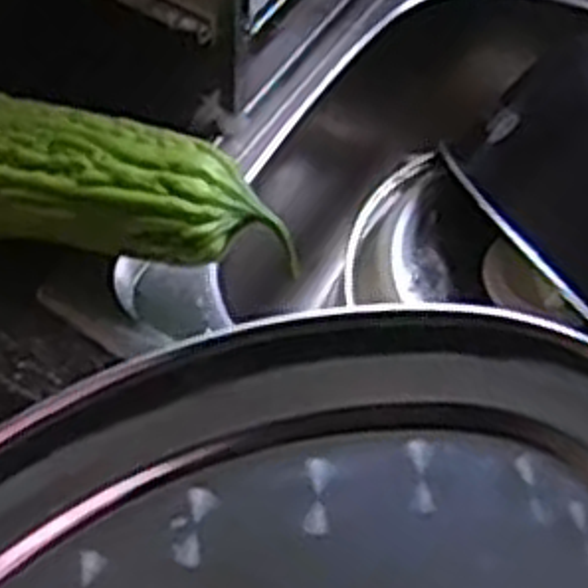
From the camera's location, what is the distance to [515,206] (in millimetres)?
728

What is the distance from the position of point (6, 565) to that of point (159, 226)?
0.243 metres

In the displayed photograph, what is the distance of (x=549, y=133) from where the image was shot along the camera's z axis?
72.0 centimetres

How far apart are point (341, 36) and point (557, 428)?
0.388 m

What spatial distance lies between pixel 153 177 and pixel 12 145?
7.0cm

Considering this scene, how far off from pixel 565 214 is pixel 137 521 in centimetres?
38.8

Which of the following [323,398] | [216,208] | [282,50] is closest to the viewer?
[323,398]

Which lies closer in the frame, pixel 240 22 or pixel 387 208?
pixel 240 22

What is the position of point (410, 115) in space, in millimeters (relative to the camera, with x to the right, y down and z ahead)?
(80, -122, 857)

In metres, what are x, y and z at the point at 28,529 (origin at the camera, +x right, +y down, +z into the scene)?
(-0.079, 0.070, 0.388)

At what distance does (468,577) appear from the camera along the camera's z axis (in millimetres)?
445

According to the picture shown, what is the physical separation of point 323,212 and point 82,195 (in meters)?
0.272

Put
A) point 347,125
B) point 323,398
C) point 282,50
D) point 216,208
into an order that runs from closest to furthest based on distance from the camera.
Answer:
point 323,398 < point 216,208 < point 282,50 < point 347,125

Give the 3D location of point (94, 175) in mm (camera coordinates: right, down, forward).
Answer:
(-95, -57, 600)

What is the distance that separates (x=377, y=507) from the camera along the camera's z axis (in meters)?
0.442

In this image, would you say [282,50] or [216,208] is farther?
[282,50]

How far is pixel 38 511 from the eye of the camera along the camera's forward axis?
15.26 inches

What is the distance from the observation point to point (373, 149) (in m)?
0.855

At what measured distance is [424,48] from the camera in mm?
842

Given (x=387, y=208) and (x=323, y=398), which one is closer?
(x=323, y=398)

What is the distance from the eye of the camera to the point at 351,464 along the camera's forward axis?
44.2 centimetres

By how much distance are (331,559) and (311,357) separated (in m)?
0.068

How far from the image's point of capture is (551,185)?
72.0cm
